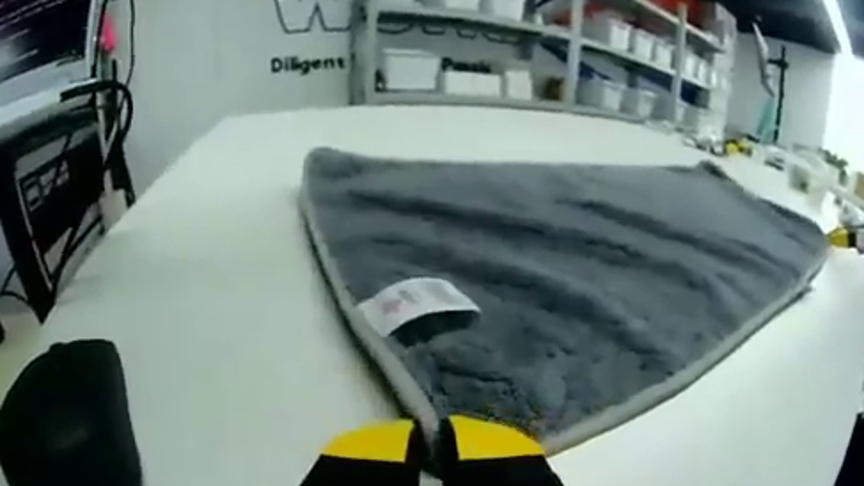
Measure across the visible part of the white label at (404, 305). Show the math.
True span: about 4.5 cm
Edge pixels: (366, 315), (458, 291)
Apparent span = sqrt((458 - 366)^2 + (315 - 291)^2) = 95 px
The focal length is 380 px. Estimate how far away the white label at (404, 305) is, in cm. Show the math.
Distance = focal length * true span / apparent span = 380 * 4.5 / 95 = 18.0 cm
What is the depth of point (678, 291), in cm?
20.3
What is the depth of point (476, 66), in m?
2.785
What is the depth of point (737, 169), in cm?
75.2
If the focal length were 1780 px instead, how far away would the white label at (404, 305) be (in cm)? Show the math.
Distance = focal length * true span / apparent span = 1780 * 4.5 / 95 = 84.3 cm
